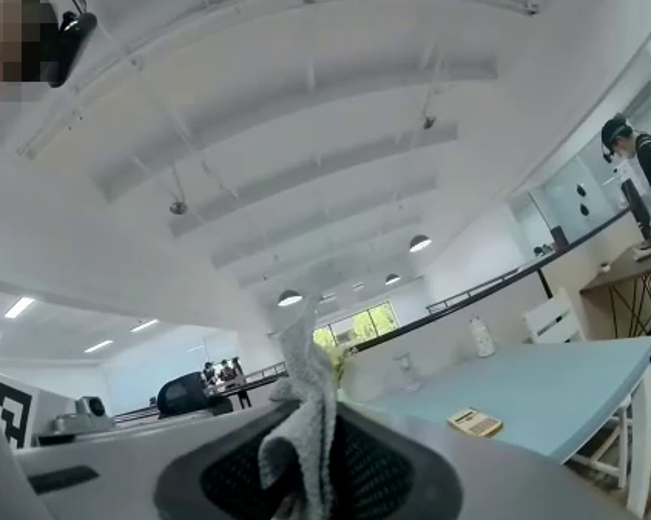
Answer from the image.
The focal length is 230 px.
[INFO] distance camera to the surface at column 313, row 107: 94.7 inches
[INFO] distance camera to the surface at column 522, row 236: 137.5 inches
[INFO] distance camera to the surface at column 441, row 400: 25.6 inches
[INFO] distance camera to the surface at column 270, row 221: 173.0 inches
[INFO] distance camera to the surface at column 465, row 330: 40.4 inches
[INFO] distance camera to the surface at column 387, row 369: 38.9 inches
